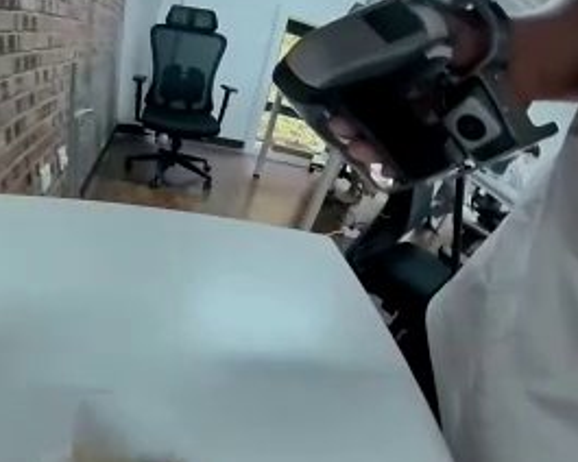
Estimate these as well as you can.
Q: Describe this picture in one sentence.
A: A tilted view of an office shows a white tabletop in front, a dark device near a person's arm at the upper right, and a black mesh chair on a wooden floor beside a brick wall.
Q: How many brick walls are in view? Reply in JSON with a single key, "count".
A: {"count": 1}
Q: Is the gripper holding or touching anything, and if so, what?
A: No object can be seen held in a gripper here.
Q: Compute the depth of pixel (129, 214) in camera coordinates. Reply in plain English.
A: Approximately 0.26m.
